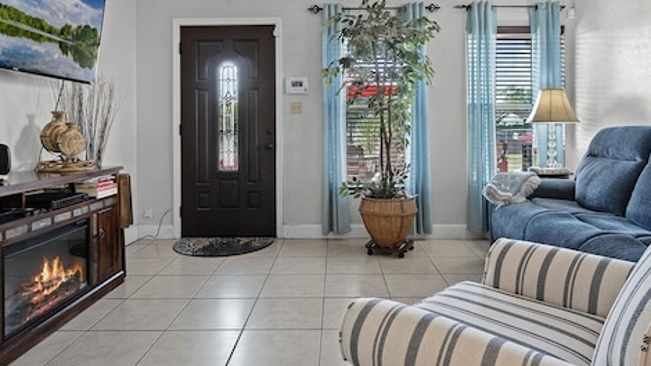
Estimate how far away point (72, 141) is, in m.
3.025
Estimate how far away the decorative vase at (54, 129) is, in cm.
303.5
